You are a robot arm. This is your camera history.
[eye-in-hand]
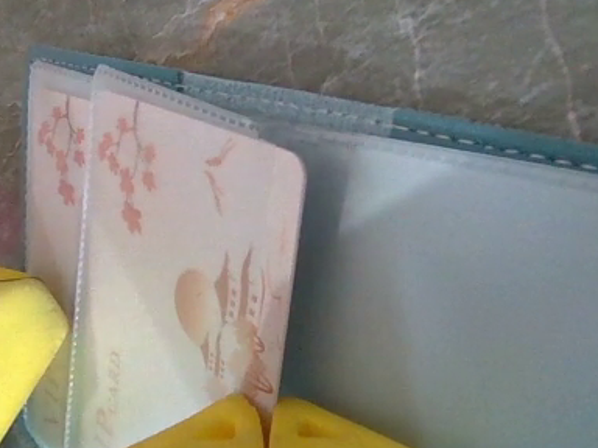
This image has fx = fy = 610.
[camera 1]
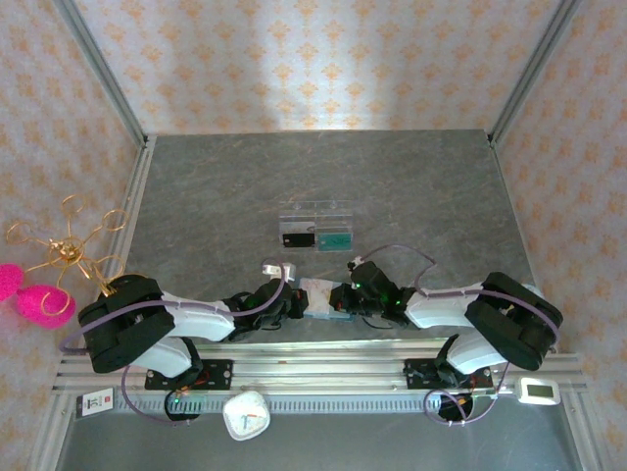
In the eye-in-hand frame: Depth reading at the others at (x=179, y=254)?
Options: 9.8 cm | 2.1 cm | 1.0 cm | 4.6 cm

9.8 cm

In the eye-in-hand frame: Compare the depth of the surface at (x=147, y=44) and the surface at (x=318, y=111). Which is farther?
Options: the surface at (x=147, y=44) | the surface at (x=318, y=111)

the surface at (x=147, y=44)

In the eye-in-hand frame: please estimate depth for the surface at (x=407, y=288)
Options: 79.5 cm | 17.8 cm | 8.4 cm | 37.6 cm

8.4 cm

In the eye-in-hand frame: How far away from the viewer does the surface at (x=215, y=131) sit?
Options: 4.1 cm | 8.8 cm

8.8 cm

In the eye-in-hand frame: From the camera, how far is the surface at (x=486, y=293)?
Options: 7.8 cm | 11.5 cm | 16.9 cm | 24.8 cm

7.8 cm

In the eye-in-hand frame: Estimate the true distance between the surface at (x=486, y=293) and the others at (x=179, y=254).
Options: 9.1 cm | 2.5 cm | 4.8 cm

4.8 cm

